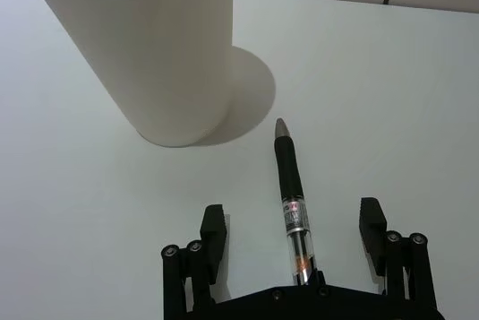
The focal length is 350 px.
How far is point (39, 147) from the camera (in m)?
0.23
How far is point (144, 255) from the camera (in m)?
0.18
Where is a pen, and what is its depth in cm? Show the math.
Position in the image: (289, 179)
Edges: (282, 203), (303, 199)
Apparent size = √((303 - 282)² + (203 - 199)²) = 21 px
True size ≈ 1.1 cm
Distance from the camera = focal length · true size / apparent size = 350 · 1.1 / 21 = 18.3 cm
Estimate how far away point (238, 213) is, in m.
0.20
